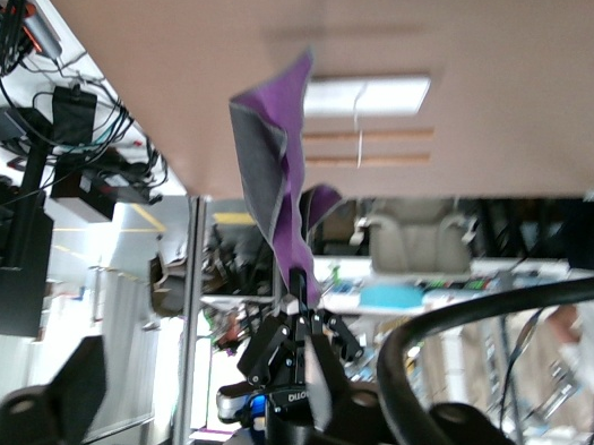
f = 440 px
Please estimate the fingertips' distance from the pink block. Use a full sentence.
There isn't a pink block in this view.
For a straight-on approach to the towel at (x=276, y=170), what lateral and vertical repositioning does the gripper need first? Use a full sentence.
Pointing the fingers straight at the towel at (x=276, y=170) calls for a shift of 2.1 inches to the right and 1.8 inches up.
